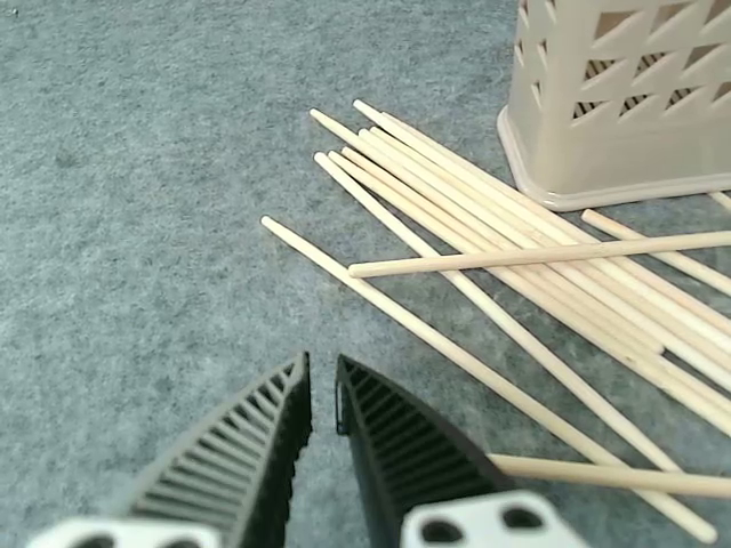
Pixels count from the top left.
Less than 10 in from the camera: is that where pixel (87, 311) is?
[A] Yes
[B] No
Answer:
A
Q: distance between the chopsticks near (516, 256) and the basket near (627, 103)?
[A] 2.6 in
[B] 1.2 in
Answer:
A
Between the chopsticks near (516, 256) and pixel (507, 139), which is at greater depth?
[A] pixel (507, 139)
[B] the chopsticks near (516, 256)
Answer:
A
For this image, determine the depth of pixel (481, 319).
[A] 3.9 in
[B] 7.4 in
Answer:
B
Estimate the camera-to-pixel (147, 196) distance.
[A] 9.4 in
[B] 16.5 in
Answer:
A
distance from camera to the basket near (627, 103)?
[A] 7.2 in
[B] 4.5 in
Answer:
A
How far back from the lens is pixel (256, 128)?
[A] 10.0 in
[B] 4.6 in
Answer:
A
